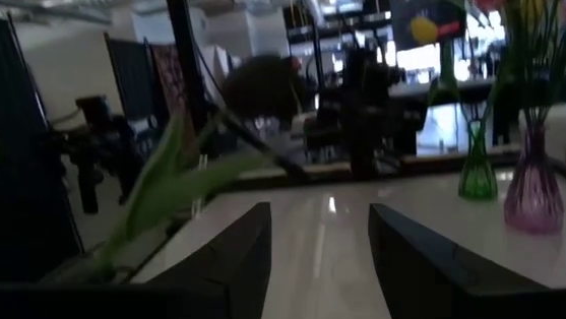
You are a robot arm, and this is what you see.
Q1. distance from camera to the green tulip leaf at [172, 183]? Tell me briefly.
A1. Close to 16.8 cm.

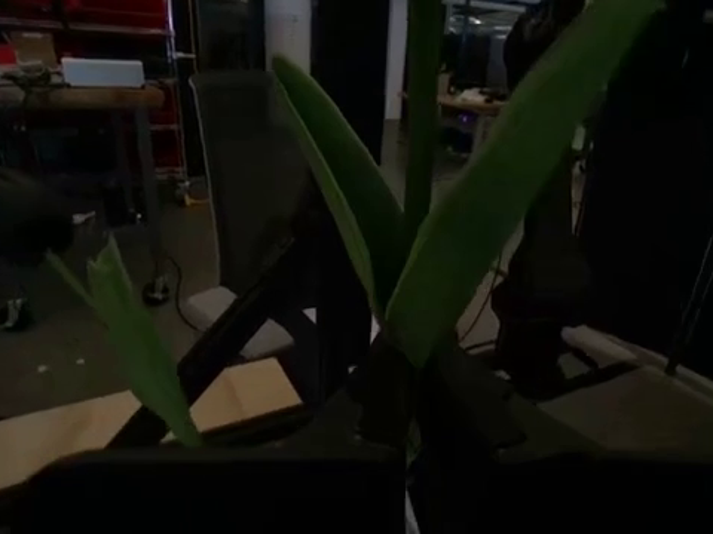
Q2. distance from camera to the spot at pixel [6, 318]? Tell me briefly.
A2. Close to 200.6 cm.

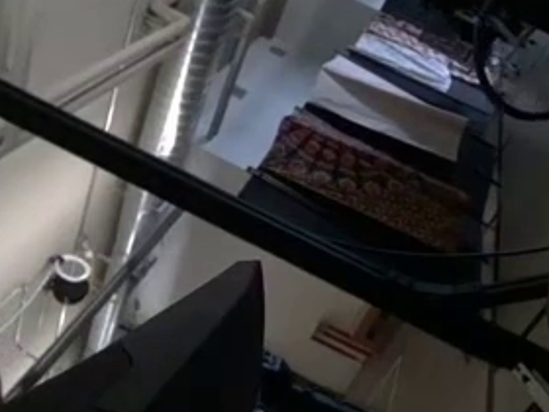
Q3. distance from camera to the spot at pixel [449, 77]? Tell me briefly.
A3. Close to 531.6 cm.

